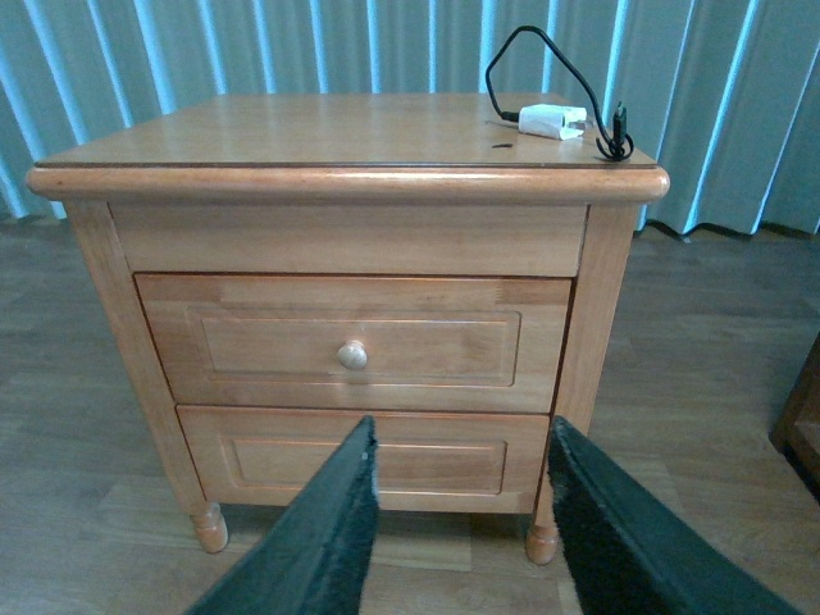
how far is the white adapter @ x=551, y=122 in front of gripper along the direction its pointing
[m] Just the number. 0.384
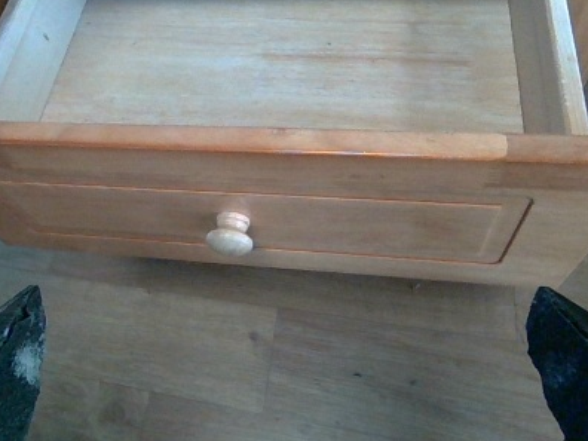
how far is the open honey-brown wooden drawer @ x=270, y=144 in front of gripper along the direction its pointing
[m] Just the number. 0.157
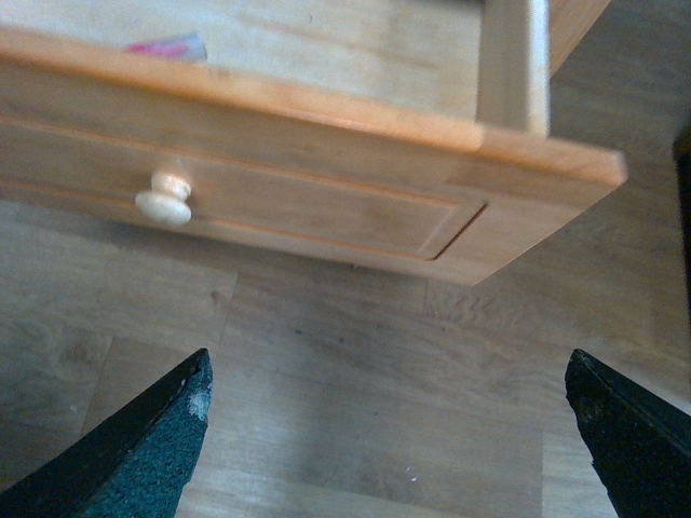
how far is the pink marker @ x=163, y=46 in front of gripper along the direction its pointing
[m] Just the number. 0.226
